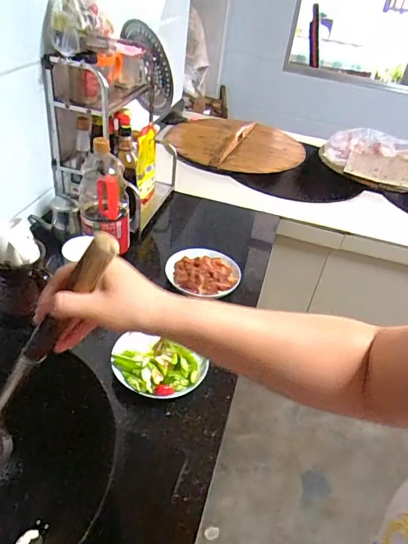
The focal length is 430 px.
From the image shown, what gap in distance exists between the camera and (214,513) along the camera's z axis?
1367mm

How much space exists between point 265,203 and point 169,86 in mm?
484

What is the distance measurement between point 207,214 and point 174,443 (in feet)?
2.813

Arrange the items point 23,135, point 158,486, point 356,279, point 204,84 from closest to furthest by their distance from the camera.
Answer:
point 158,486 → point 23,135 → point 356,279 → point 204,84

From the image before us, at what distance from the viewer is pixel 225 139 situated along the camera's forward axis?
168.4 cm

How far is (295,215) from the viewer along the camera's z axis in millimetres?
1486

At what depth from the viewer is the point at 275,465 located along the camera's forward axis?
1499mm

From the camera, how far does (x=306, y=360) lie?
419 mm

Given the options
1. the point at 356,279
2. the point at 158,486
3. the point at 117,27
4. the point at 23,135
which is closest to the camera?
the point at 158,486

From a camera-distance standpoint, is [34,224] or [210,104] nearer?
[34,224]

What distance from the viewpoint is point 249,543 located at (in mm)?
1326

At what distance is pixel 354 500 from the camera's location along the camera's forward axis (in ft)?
5.068

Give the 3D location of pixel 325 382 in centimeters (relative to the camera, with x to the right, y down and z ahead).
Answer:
(11.6, 10.6, 41.2)

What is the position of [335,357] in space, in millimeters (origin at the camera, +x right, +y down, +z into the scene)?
(129, 84, 420)

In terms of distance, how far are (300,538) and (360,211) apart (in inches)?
42.90

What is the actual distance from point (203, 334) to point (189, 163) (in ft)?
4.045

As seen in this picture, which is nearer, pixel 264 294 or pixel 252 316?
pixel 252 316

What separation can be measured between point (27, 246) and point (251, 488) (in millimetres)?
1133

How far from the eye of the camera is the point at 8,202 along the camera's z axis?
1.078 meters

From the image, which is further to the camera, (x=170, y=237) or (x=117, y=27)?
(x=117, y=27)

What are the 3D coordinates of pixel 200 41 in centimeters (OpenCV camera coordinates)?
(-2.1, -123.1, 229.4)

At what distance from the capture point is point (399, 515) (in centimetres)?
26.7

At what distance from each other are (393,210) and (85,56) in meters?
1.087
